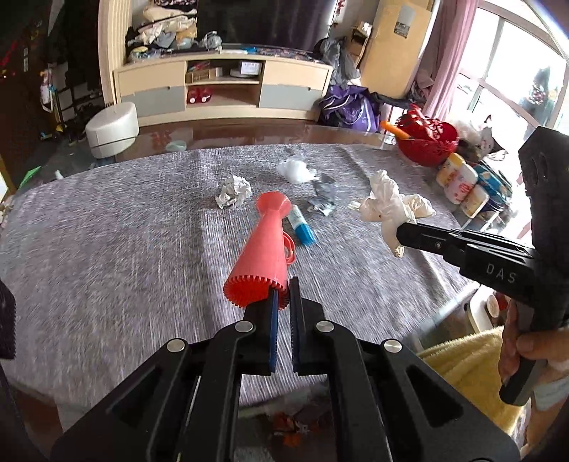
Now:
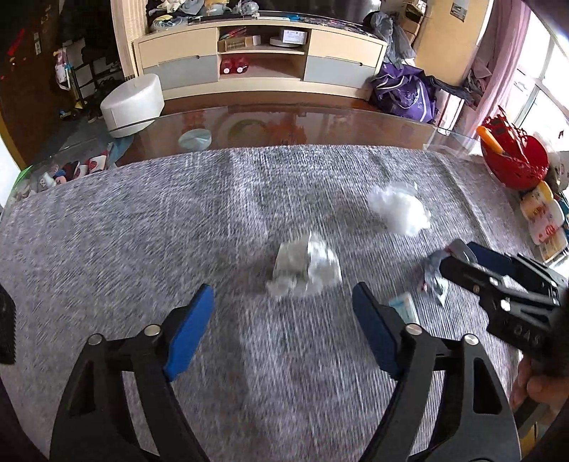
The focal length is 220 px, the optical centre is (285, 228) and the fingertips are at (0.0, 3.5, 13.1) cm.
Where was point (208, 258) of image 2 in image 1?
[186, 196]
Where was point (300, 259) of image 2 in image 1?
[232, 188]
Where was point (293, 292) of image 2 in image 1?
[229, 202]
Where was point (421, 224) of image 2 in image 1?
[309, 177]
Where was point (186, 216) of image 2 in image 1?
[174, 180]
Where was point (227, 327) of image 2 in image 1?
[195, 222]
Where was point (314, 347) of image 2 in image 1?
[241, 231]
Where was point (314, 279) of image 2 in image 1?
[239, 194]
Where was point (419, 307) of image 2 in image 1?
[310, 219]
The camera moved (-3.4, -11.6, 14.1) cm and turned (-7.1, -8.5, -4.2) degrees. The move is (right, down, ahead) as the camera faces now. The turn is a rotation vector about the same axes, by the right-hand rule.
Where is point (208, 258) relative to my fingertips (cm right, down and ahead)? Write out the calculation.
Match in image 1: (186, 196)
Lens distortion: too large to triangulate
Estimated depth: about 16.2 cm
Right of the camera: about -6.0 cm
Down from the camera: about 2.3 cm
Offset = (right, down, depth) - fingertips = (-6.0, 2.3, 16.2) - (0.0, 3.5, 13.1) = (-6.0, -1.2, 3.1) cm
Would the fingertips close on that exact spot? no
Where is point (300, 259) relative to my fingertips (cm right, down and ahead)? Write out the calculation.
Match in image 1: (232, 188)
Lens distortion: small
Without the rotation = (232, 188) rotated by (7.1, 8.5, 4.2) degrees = (269, 158)
Parallax in y = 158 - 259 = -101 px
Pixels from centre = 158 - 228 = -70 px
Depth = (focal length * move down - pixels from centre * move ahead) / parallax = (220 * (-11.6) - (-70) * 14.1) / (-101) = (-2552 - (-987)) / (-101) = -1565 / (-101) = 15.5 cm
Right of the camera = (x - centre x) * depth / focal length = (300 - 285) * 15.5 / 220 = 1.1 cm
Down from the camera = (y - centre y) * depth / focal length = (259 - 228) * 15.5 / 220 = 2.2 cm
Offset = (right, down, depth) - fingertips = (1.1, 2.2, 15.5) - (0.0, 3.5, 13.1) = (1.1, -1.3, 2.4) cm
Would the fingertips close on that exact spot? no
